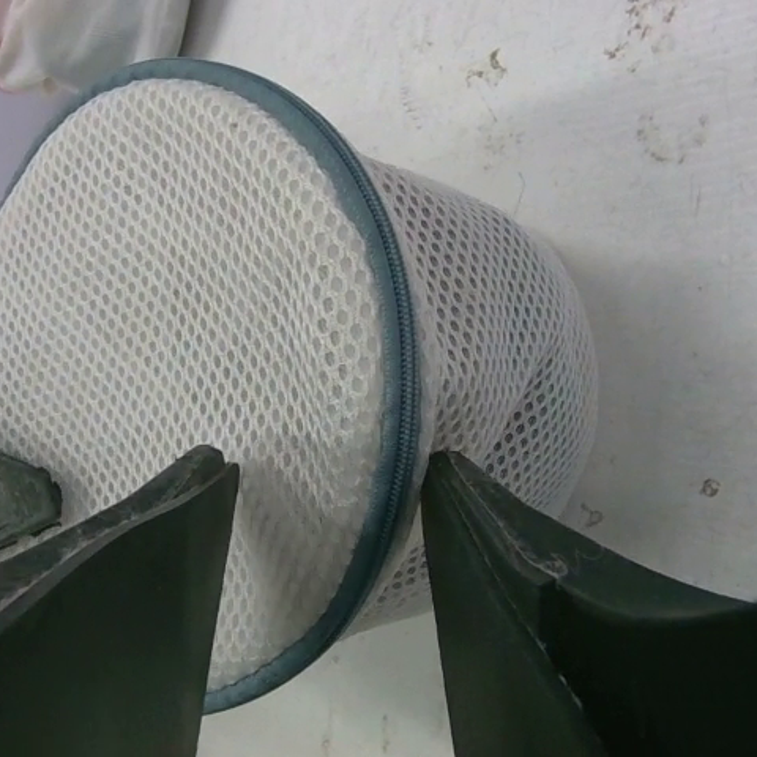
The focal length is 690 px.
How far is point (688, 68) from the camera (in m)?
0.217
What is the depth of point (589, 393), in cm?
19.9
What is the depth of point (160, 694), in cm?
9.3
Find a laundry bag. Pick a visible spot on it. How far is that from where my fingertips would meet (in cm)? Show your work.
Where the fingertips would meet: pixel (324, 461), depth ≈ 14.9 cm
Laundry bag: pixel (248, 295), depth ≈ 14.5 cm
Forward = object depth − fingertip depth = 14.5 − 14.9 = -0.4 cm
Right of the fingertips ≈ -1.6 cm
Down from the fingertips ≈ -3.5 cm
Straight-line distance = √(forward² + right² + down²) = √((-0.4)² + (-1.6)² + (-3.5)²) = 3.9 cm
